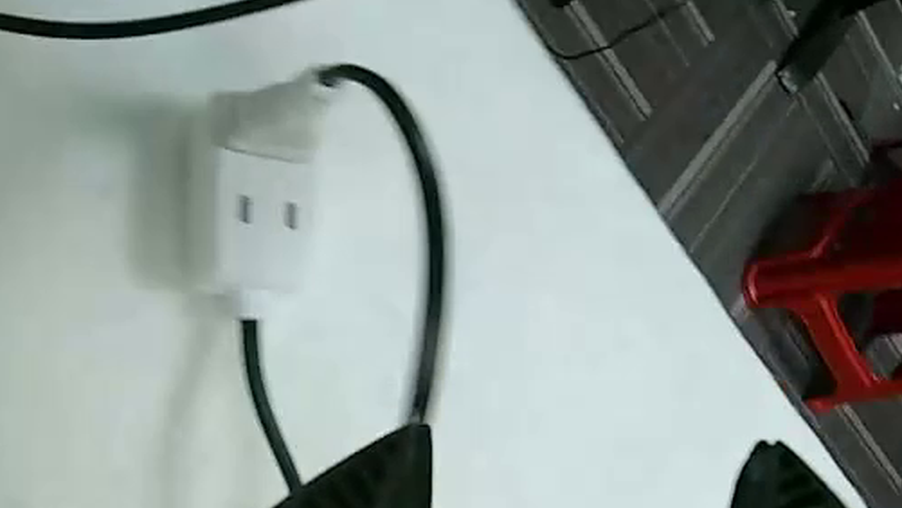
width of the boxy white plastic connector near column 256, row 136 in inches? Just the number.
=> 1.2
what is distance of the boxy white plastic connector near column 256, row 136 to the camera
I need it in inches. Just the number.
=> 8.1
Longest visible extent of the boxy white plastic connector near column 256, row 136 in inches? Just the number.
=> 2.2
